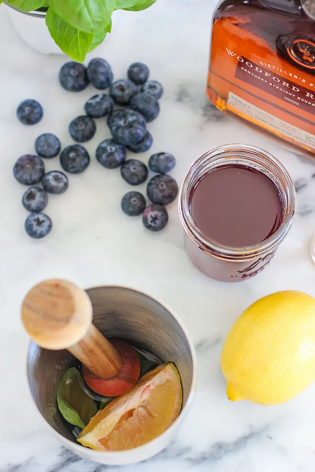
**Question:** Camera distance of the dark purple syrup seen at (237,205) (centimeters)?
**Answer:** 46.7

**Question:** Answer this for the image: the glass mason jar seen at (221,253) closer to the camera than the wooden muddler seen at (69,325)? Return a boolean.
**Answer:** False

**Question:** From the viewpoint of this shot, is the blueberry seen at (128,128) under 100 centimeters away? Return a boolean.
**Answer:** True

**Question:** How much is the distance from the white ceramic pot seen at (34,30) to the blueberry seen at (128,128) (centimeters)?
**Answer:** 9.6

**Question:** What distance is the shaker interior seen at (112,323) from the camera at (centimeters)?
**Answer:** 44.6

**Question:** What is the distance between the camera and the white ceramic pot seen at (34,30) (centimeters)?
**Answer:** 52.2

